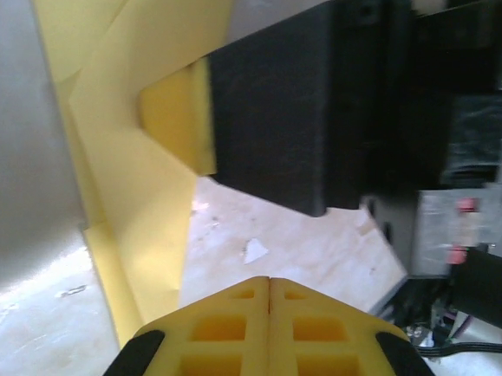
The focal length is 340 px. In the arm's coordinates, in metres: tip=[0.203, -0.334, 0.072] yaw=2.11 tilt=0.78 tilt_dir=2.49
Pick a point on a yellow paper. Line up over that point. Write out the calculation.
Yellow paper: pixel (172, 20)
Where the gripper would land: (168, 234)
Offset right in the image ≈ 0.004 m
Offset up in the image ≈ 0.081 m
Image right, in the arm's axes = (cos(yaw), sin(yaw)) = (cos(2.11), sin(2.11)) = (-0.513, 0.858)
Image up, in the arm's axes = (-sin(yaw), cos(yaw)) = (-0.858, -0.513)
Move = offset right · image right + offset up · image up = 0.004 · (-0.513, 0.858) + 0.081 · (-0.858, -0.513) = (-0.072, -0.038) m
Target = tip + move = (0.203, -0.334) + (-0.072, -0.038) = (0.131, -0.372) m
Distance to move = √((-0.072)² + (-0.038)²) = 0.081 m
Lined up already (within 0.02 m)? 0.081 ≥ 0.02, so no
